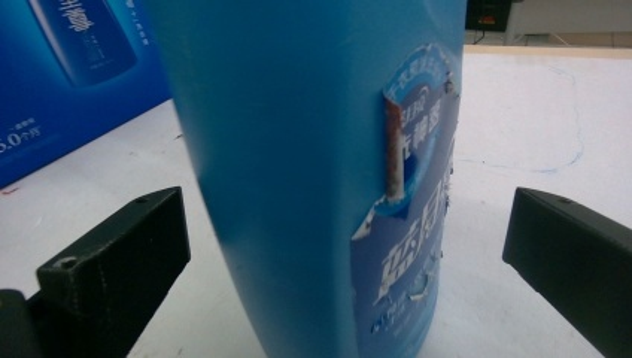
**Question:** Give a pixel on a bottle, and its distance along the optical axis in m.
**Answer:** (298, 149), 0.048 metres

